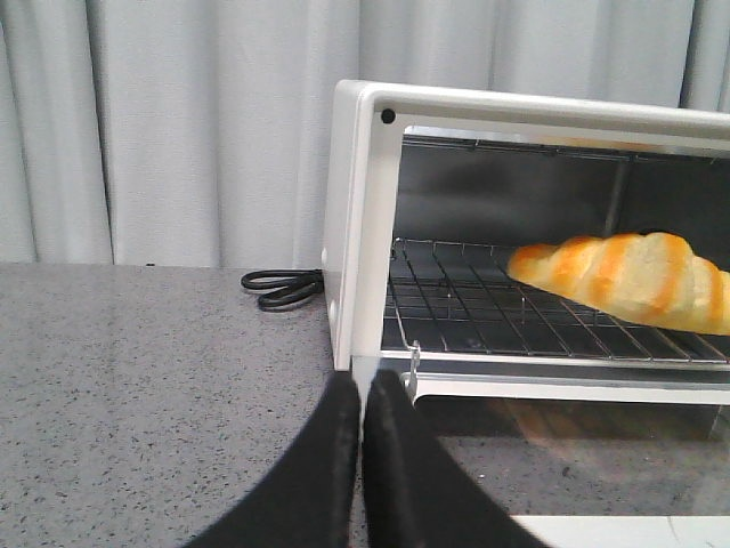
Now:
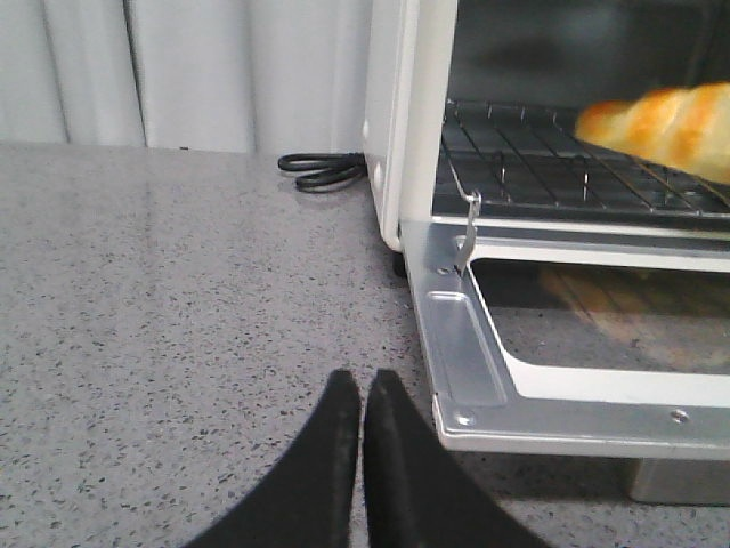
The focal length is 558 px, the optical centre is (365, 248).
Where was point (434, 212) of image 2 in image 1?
[382, 347]
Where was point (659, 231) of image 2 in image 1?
[584, 361]
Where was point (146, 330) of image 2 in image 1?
[107, 477]
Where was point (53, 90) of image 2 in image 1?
[25, 213]
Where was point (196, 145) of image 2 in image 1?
[163, 261]
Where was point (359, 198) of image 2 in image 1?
[318, 315]
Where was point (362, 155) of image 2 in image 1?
[321, 273]
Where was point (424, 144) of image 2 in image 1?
[371, 290]
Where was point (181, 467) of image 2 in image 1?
out of view
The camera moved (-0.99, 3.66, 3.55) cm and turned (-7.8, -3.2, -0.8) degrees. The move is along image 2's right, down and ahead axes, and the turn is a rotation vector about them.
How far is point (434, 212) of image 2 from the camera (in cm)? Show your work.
In image 1: (382, 347)
Lens distortion: small
With the camera's turn undone = (382, 347) rotated by (7.8, 3.2, 0.8) degrees = (412, 271)
Parallax in y = 271 - 212 = 59 px
Pixels from centre = 271 - 248 = 23 px
Depth = (focal length * move down - pixels from centre * move ahead) / parallax = (558 * 3.66 - 23 * 3.55) / 59 = (2042.28 - 81.65) / 59 = 1960.63 / 59 = 33.2 cm
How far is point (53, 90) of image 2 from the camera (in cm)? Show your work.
In image 1: (25, 213)
Lens distortion: small
With the camera's turn undone = (25, 213) rotated by (7.8, 3.2, 0.8) degrees = (62, 133)
Parallax in y = 133 - 90 = 43 px
Pixels from centre = 133 - 248 = -115 px
Depth = (focal length * move down - pixels from centre * move ahead) / parallax = (558 * 3.66 - (-115) * 3.55) / 43 = (2042.28 - (-408.25)) / 43 = 2450.53 / 43 = 57.0 cm
